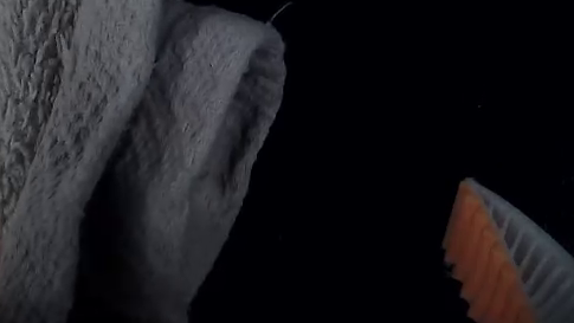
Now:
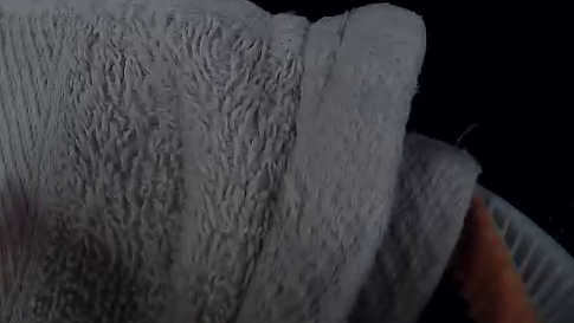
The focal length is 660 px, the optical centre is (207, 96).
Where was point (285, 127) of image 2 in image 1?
[73, 1]
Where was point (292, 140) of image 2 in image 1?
[78, 12]
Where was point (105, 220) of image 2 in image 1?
out of view
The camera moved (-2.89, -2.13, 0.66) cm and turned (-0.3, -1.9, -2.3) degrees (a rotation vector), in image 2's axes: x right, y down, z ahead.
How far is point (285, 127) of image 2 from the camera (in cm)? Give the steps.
Same point in image 1: (73, 1)
Lens distortion: small
Corrected for the turn = (73, 1) rotated by (0.3, 1.9, 2.3) degrees = (100, -7)
Disparity in x = 100 − 285 = -185 px
Pixels from centre = 100 − 207 = -107 px
Depth = (focal length × move right − pixels from centre × move ahead) / disparity = (660 × (-2.89) − (-107) × 0.66) / (-185) = (-1907.4 − (-70.62)) / (-185) = -1836.78 / (-185) = 9.9 cm
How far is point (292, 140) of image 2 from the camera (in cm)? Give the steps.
Same point in image 1: (78, 12)
Lens distortion: small
Corrected for the turn = (78, 12) rotated by (0.3, 1.9, 2.3) degrees = (104, 4)
Disparity in x = 104 − 292 = -188 px
Pixels from centre = 104 − 207 = -103 px
Depth = (focal length × move right − pixels from centre × move ahead) / disparity = (660 × (-2.89) − (-103) × 0.66) / (-188) = (-1907.4 − (-67.98)) / (-188) = -1839.42 / (-188) = 9.8 cm
